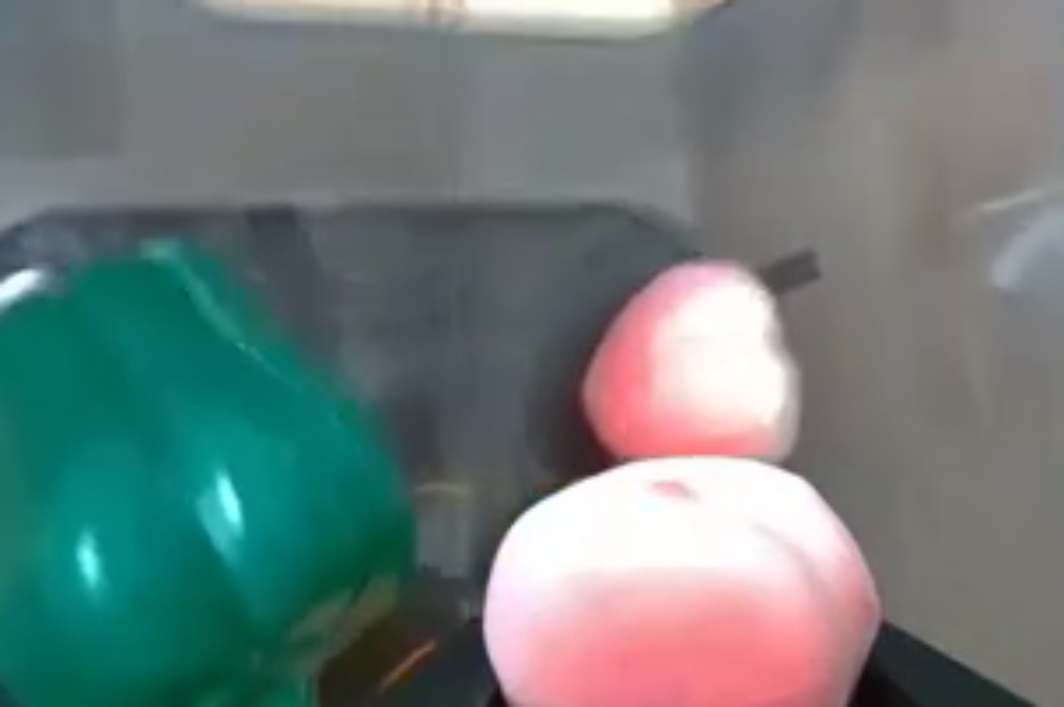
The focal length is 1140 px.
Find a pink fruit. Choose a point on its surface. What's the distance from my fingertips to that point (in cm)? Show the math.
Where the fingertips would meet: pixel (693, 678), depth ≈ 11.0 cm
Pink fruit: pixel (677, 624), depth ≈ 8.2 cm
Forward = object depth - fingertip depth = 8.2 - 11.0 = -2.8 cm
Right of the fingertips ≈ -0.4 cm
Down from the fingertips ≈ -0.9 cm
Distance = √(forward² + right² + down²) = √((-2.8)² + (-0.4)² + (-0.9)²) = 3.0 cm
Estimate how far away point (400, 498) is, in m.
0.132
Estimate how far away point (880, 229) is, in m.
0.209
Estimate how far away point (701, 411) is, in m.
0.158
